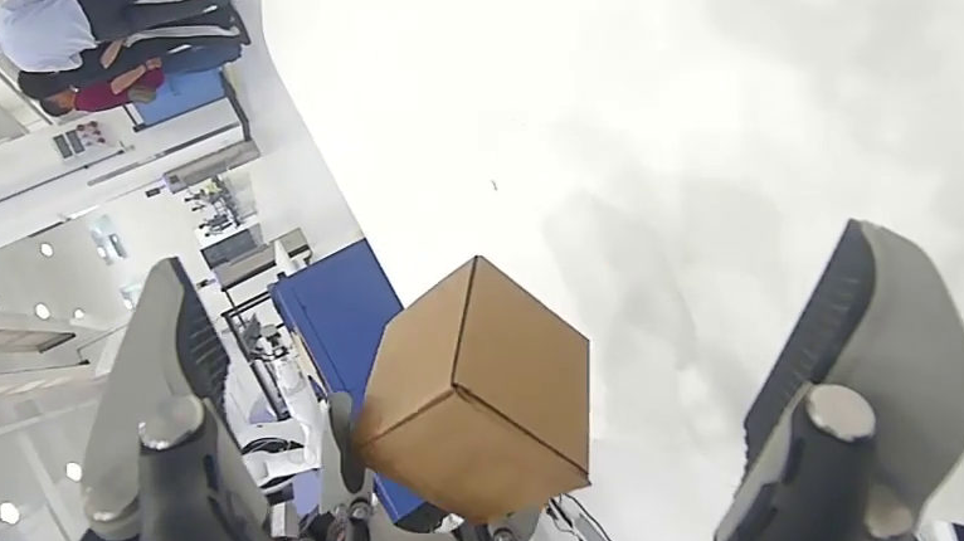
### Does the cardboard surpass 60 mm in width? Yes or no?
yes

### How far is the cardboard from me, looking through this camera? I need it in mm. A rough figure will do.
252

